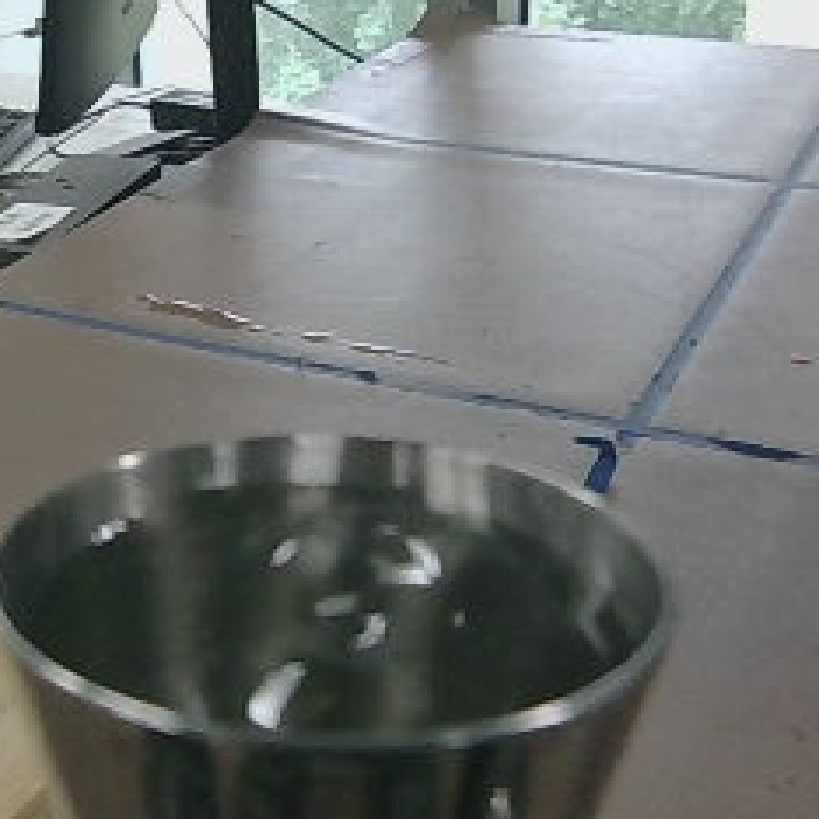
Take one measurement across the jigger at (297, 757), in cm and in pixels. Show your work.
True size ≈ 3.6 cm
Edge pixels: (50, 757), (614, 757)
Size in the image = 614 - 50 = 564 px
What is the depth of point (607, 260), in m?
0.978
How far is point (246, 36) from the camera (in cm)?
137.1
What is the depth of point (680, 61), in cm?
142.5
